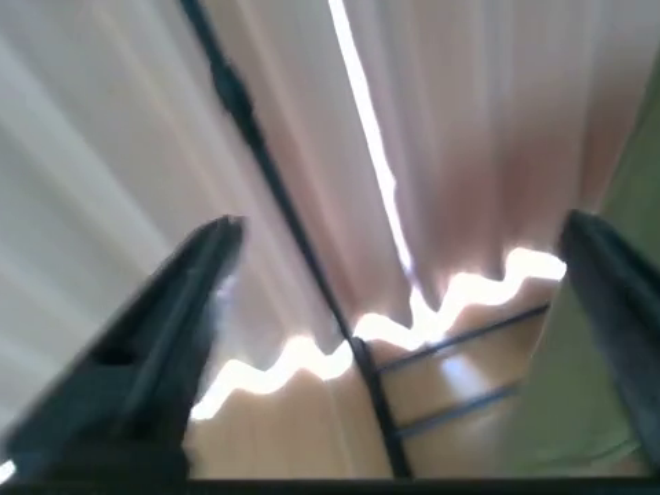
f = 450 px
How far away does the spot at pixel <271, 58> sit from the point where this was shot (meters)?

0.674 m, roughly.

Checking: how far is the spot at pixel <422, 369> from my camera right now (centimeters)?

Close to 108.7 cm.

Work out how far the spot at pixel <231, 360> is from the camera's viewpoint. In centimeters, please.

The depth is 113.8 cm.

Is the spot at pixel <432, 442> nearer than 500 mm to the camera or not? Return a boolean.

false

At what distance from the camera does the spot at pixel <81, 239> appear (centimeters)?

80.4 cm.

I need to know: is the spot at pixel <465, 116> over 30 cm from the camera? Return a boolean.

true

